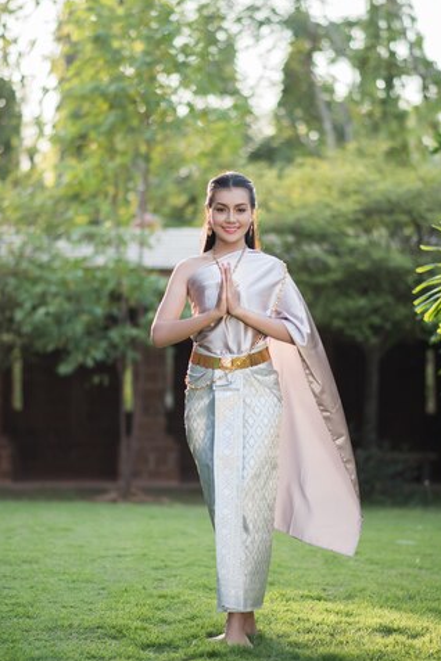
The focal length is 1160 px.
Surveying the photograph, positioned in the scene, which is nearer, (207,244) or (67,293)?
(207,244)

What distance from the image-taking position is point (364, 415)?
14.0 metres

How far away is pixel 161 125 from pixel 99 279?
186cm

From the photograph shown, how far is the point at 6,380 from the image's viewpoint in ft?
49.0

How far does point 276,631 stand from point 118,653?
808mm

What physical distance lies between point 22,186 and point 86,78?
397 centimetres

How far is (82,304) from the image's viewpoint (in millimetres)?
12696

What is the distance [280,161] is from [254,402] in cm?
2178

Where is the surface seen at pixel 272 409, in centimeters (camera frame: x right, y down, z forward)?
(22, 34, 492)

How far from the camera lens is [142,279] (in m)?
12.5

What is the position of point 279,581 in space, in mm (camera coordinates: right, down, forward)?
(335, 1425, 6587)

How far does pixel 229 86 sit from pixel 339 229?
33.8 ft

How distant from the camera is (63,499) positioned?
13.4m

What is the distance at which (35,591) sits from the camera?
6.09 meters

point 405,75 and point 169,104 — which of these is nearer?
point 169,104

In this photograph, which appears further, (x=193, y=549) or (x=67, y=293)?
(x=67, y=293)

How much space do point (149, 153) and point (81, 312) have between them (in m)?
2.00

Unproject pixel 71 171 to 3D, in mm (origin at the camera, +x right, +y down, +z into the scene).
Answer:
(-1712, -1831, 13287)

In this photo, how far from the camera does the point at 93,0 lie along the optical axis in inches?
501

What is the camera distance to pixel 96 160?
518 inches

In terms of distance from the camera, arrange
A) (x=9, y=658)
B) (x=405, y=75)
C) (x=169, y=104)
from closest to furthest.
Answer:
(x=9, y=658) → (x=169, y=104) → (x=405, y=75)

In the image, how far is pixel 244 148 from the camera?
93.0 ft

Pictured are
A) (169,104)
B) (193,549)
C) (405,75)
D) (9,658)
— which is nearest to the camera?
(9,658)
